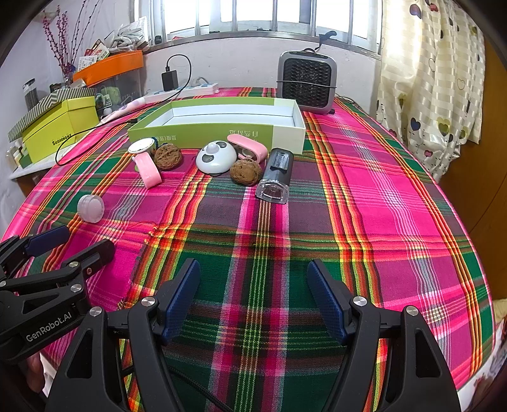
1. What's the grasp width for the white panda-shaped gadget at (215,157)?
In reality, the white panda-shaped gadget at (215,157) is 4.3cm wide.
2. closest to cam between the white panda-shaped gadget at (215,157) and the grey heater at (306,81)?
When the white panda-shaped gadget at (215,157) and the grey heater at (306,81) are compared by distance to the camera, the closer is the white panda-shaped gadget.
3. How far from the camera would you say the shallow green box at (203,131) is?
The z-distance from the camera to the shallow green box at (203,131) is 21.5cm.
